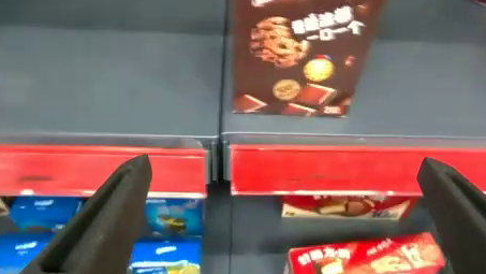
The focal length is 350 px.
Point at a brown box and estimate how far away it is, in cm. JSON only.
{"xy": [305, 24], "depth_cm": 21.7}
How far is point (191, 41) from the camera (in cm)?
32.6
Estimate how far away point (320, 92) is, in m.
0.258
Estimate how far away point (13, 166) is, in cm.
25.9
